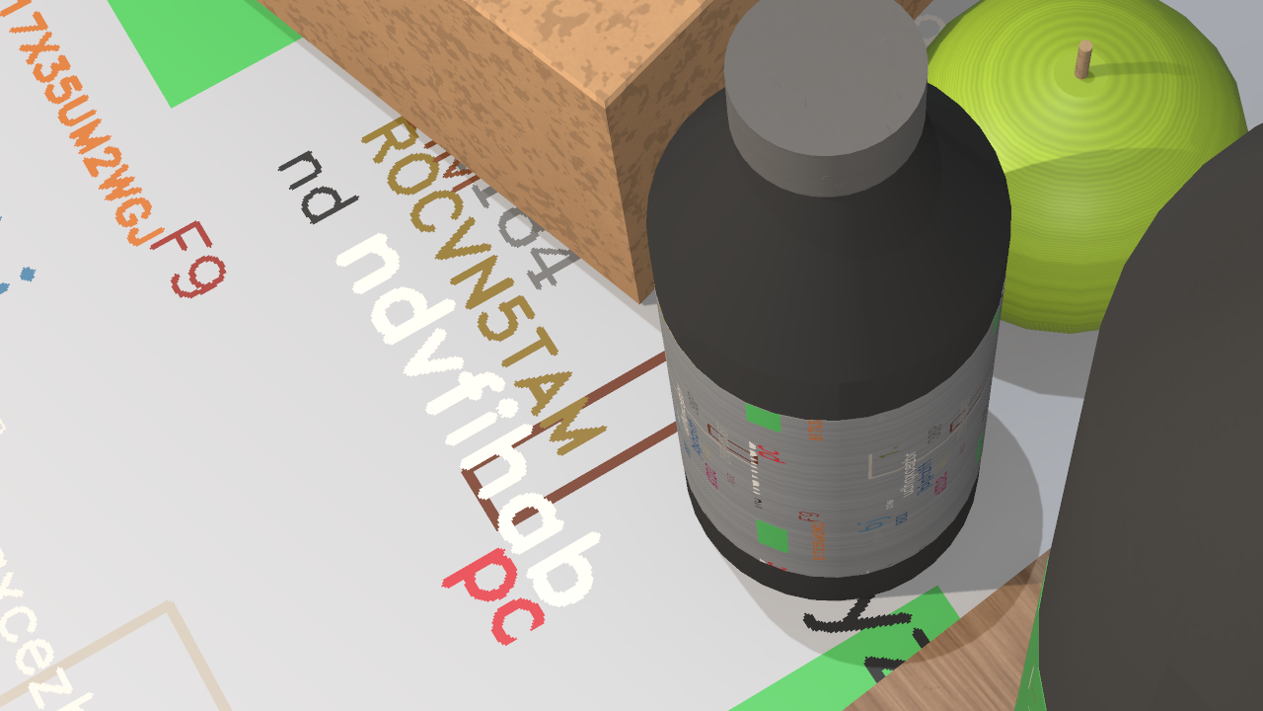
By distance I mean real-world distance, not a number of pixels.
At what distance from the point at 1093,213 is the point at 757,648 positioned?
109 mm

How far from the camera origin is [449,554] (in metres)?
0.520

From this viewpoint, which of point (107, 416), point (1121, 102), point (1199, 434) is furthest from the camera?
point (107, 416)

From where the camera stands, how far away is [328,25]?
0.549m

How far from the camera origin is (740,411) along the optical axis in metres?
0.430

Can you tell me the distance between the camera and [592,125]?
0.473 metres

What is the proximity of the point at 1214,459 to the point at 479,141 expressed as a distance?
0.302 m

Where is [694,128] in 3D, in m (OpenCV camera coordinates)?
(0.010, -0.037, 0.415)

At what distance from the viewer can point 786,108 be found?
0.373 meters

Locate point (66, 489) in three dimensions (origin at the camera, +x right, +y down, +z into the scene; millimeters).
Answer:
(-118, 28, 532)

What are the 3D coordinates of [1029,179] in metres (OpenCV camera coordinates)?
(0.075, -0.033, 0.477)

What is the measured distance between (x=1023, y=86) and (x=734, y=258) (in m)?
0.105

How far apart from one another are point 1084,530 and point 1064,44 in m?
0.219

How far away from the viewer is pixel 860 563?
1.606 ft

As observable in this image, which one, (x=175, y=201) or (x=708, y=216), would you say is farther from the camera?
(x=175, y=201)

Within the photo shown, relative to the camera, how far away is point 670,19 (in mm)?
466

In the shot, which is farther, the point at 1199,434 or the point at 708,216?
the point at 708,216

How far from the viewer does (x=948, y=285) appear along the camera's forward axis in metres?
0.404

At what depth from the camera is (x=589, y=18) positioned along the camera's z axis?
18.42 inches

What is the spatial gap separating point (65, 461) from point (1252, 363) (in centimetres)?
34.1

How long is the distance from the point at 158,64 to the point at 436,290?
0.087 meters

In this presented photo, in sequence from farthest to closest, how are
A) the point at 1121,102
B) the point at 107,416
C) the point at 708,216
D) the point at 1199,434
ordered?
the point at 107,416, the point at 1121,102, the point at 708,216, the point at 1199,434

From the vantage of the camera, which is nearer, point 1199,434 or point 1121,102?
point 1199,434
